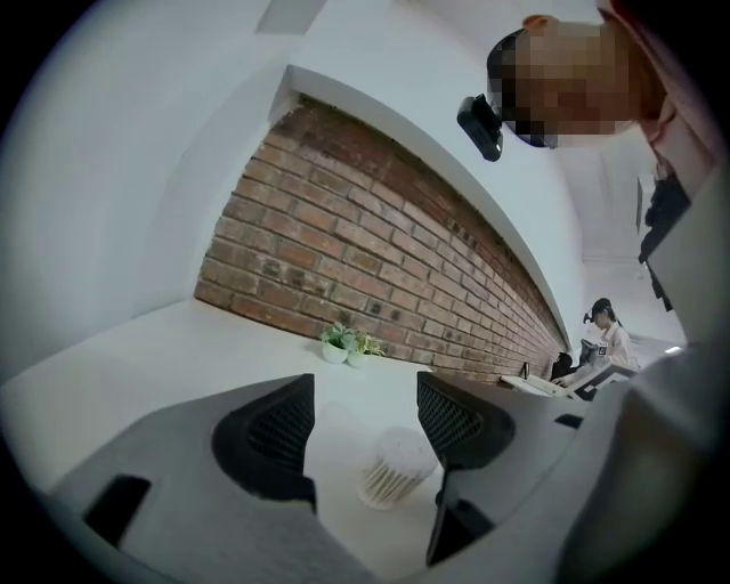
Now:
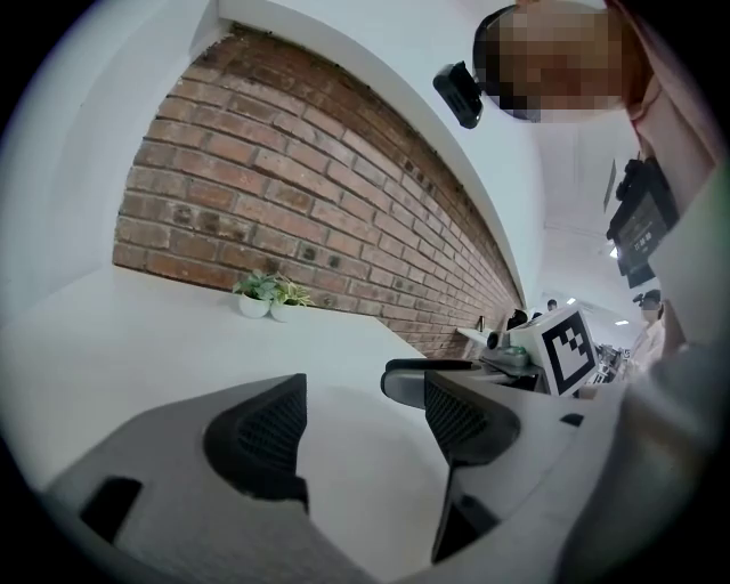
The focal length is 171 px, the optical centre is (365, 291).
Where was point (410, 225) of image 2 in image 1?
[458, 280]
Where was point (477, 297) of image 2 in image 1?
[521, 343]
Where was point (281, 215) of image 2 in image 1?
[355, 275]
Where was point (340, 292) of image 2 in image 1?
[398, 342]
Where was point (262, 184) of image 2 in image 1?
[341, 249]
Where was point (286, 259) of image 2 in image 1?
[357, 312]
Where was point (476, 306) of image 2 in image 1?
[520, 352]
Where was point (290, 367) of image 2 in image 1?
[374, 408]
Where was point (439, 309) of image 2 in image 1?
[485, 358]
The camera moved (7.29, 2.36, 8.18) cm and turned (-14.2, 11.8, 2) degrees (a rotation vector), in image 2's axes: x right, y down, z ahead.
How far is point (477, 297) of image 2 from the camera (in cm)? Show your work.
Same point in image 1: (521, 343)
Lens distortion: too large to triangulate
Depth ~ 120.6 cm
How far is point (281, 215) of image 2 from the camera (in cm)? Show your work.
Same point in image 1: (355, 275)
Lens distortion: too large to triangulate
Depth ~ 37.5 cm
